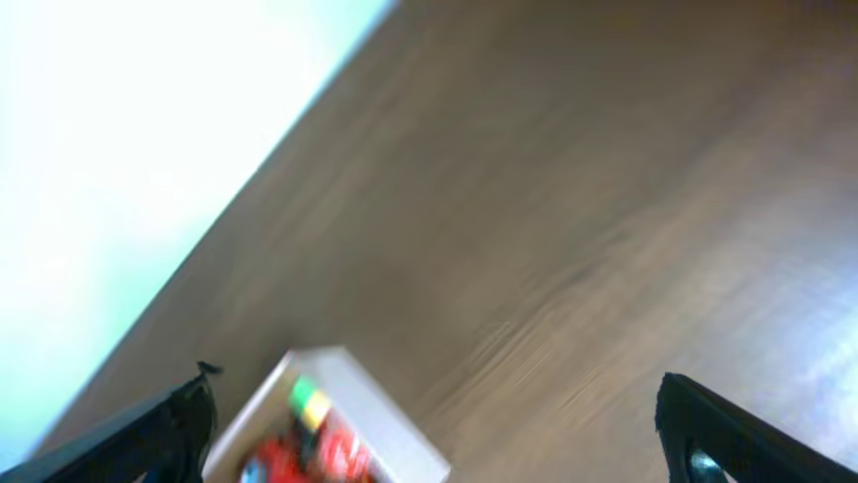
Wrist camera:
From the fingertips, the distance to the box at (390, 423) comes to 386 millimeters.
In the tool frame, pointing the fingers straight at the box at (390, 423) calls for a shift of 37 millimeters to the left and 286 millimeters down.
